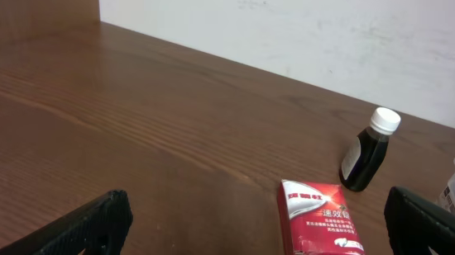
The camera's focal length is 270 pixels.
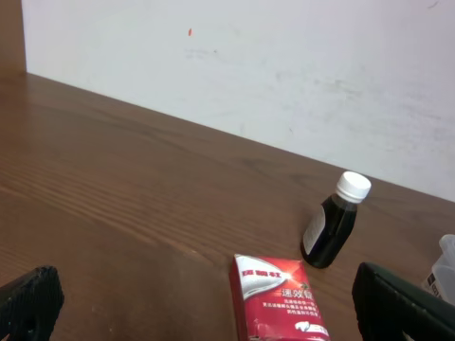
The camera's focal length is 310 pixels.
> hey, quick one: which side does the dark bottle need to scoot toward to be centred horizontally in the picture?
left
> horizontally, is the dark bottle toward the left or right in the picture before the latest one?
right
